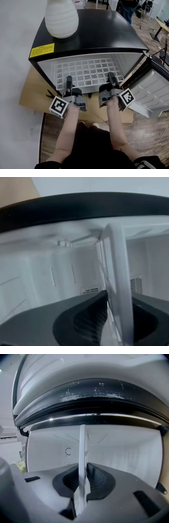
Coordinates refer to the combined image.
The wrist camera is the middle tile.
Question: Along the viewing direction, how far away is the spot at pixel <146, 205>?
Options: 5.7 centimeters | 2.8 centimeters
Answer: 5.7 centimeters

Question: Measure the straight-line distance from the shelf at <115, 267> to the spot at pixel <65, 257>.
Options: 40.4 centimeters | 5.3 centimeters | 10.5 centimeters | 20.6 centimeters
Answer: 20.6 centimeters

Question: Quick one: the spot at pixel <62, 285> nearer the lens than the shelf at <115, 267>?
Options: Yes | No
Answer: No

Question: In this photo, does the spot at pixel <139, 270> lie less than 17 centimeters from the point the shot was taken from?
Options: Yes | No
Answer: No

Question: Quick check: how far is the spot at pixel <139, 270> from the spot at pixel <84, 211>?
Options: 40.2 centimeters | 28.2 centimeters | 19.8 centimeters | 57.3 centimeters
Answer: 28.2 centimeters

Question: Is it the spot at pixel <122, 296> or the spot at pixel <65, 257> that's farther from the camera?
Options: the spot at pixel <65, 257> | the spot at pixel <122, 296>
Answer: the spot at pixel <65, 257>

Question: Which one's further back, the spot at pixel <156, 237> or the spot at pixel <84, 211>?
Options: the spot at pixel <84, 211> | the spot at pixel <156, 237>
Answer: the spot at pixel <156, 237>

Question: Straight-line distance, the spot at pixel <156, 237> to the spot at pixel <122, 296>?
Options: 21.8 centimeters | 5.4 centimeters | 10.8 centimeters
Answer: 21.8 centimeters

